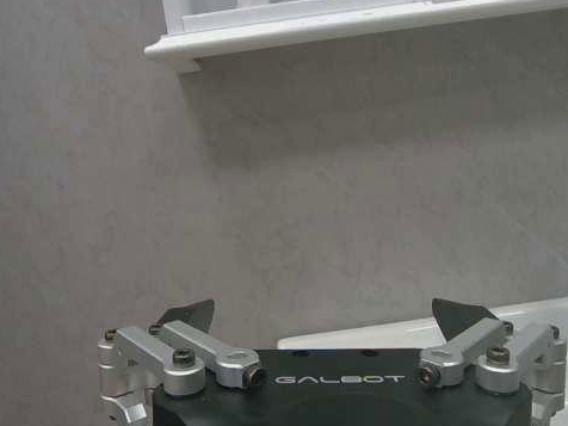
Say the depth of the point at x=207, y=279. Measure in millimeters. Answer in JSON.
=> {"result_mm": 638}
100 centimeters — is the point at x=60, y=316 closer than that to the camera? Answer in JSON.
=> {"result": true}
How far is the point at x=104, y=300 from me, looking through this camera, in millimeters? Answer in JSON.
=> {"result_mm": 645}
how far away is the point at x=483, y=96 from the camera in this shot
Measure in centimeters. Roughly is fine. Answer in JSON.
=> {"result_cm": 59}
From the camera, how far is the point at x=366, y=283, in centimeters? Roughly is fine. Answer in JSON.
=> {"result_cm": 63}
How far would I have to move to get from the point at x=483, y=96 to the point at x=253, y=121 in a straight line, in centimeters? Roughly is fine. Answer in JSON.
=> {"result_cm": 30}
